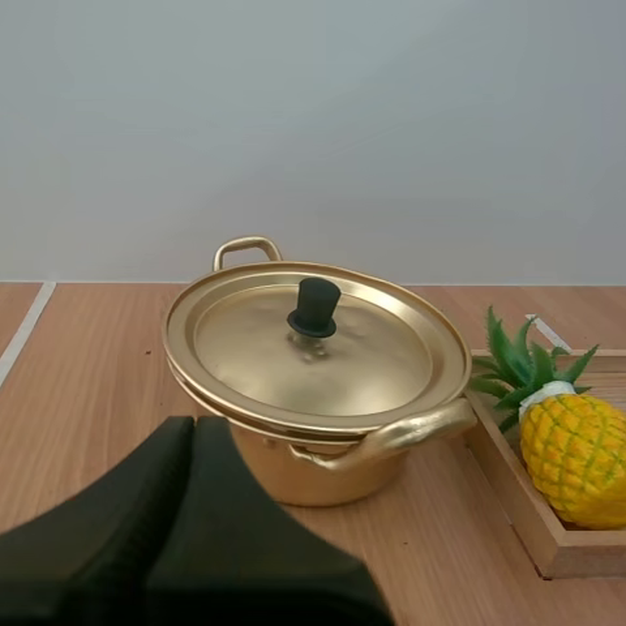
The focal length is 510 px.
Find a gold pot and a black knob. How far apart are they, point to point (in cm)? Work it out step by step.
Gold pot: at (314, 390), depth ≈ 24.6 cm
Black knob: at (317, 305), depth ≈ 27.3 cm
Difference across the image ≈ 4.2 cm
Depth difference = 27.3 - 24.6 = 2.7 cm
Straight-line distance = √(difference across the image² + depth difference²) = √(4.2² + 2.7²) = 5.0 cm
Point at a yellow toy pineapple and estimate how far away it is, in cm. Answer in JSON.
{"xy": [582, 450], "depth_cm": 23.7}
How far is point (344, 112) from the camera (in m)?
0.420
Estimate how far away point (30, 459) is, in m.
0.298
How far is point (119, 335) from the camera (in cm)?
41.4
